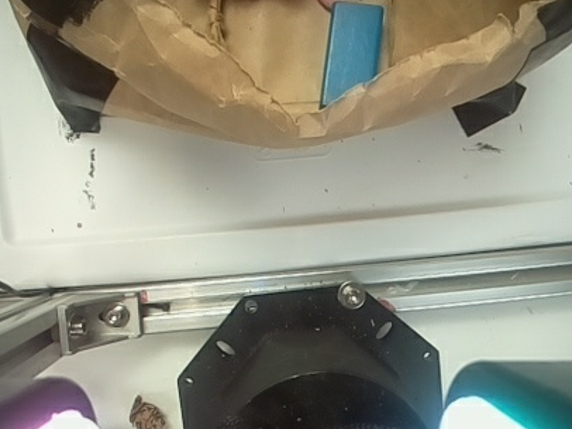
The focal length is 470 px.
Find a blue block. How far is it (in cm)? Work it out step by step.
Location: (355, 26)
Endpoints: (328, 53), (379, 59)
Apparent size = √((379 − 328)² + (59 − 53)²) = 51 px
Physical size ≈ 3.0 cm
Depth = focal length × physical size ÷ apparent size = 470 × 3.0 ÷ 51 = 27.6 cm
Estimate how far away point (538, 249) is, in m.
0.273
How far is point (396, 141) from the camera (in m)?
0.276
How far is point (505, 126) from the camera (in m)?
0.273
